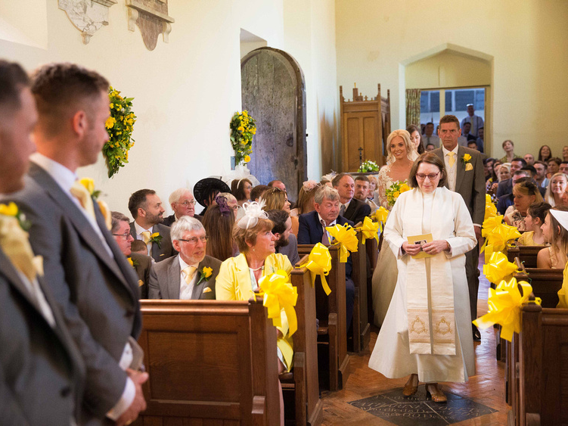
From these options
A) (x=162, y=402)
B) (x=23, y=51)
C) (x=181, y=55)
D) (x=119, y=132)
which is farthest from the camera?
(x=181, y=55)

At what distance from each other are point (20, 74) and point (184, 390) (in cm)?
185

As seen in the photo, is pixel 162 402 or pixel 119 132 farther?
pixel 119 132

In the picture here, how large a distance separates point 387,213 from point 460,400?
7.49 feet

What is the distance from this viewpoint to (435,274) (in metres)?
3.81

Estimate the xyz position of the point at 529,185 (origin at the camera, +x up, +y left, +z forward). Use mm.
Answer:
(287, -2524, 5903)

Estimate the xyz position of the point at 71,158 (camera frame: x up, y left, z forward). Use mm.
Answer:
(139, 543, 1476)

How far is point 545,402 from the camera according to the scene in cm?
250

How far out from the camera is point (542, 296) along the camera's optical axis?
3495 millimetres

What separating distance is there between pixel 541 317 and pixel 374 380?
2151mm

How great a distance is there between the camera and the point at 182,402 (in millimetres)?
2690

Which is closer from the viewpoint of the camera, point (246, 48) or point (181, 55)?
point (181, 55)

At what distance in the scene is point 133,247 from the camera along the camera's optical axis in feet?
13.3

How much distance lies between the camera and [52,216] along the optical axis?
1.37 meters

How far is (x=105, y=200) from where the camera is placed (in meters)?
5.14

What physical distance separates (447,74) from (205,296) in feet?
43.5

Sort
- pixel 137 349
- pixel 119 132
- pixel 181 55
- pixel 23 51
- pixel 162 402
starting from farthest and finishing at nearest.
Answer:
pixel 181 55
pixel 119 132
pixel 23 51
pixel 162 402
pixel 137 349

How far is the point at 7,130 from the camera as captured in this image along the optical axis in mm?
1180

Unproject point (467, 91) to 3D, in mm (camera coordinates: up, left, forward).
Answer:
(3189, -4814, 15065)

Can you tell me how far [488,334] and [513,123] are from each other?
949cm

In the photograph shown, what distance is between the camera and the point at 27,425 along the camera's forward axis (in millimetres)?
1159

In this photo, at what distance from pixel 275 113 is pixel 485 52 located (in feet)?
22.0

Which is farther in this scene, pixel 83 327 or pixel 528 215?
pixel 528 215
